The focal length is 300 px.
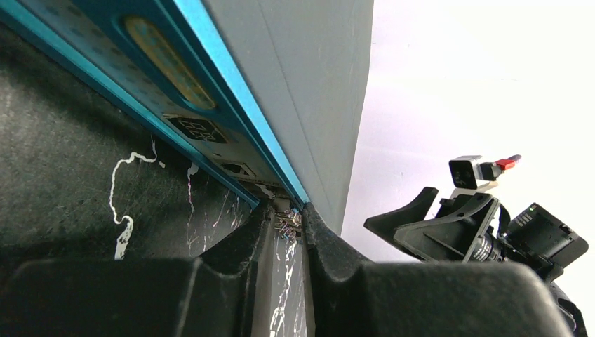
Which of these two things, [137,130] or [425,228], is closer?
[137,130]

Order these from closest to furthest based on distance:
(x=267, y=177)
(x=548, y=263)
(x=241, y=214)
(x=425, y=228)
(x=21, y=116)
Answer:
1. (x=21, y=116)
2. (x=267, y=177)
3. (x=241, y=214)
4. (x=425, y=228)
5. (x=548, y=263)

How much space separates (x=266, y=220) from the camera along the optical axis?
0.377 feet

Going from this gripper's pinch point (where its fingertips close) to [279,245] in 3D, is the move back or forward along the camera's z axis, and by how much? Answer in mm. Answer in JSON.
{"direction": "forward", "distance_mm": 128}

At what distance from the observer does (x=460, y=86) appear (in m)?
0.81

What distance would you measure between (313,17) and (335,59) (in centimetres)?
5.6

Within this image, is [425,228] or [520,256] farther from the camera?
[520,256]

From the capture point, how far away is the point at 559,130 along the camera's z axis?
73.4 cm

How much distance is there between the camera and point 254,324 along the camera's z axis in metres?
0.06

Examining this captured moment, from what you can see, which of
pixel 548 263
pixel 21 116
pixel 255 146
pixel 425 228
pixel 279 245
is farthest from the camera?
pixel 548 263

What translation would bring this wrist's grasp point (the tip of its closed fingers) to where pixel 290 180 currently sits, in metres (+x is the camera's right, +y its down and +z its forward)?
(0.002, -0.015, -0.038)

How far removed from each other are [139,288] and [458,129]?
0.90 meters

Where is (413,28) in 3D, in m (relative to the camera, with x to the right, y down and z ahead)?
(0.259, -0.304, 0.640)

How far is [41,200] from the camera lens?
68 millimetres

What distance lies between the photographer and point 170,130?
0.10 m

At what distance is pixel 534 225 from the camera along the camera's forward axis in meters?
0.37

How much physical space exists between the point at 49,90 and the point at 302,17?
0.07m

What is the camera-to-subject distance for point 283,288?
0.31 m

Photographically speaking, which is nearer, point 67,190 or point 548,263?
point 67,190

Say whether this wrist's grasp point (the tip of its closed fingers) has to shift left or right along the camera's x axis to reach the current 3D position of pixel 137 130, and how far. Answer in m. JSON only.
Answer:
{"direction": "left", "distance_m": 0.045}

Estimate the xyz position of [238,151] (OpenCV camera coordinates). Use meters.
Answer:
(-0.017, -0.007, 0.099)

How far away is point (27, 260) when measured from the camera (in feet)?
0.22

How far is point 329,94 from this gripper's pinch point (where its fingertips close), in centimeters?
6.2

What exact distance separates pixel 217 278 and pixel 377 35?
74.8 cm

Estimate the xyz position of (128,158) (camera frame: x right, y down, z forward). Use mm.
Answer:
(-49, -4, 91)

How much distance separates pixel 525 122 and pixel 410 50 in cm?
34.9

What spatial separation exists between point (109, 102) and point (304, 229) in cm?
7.1
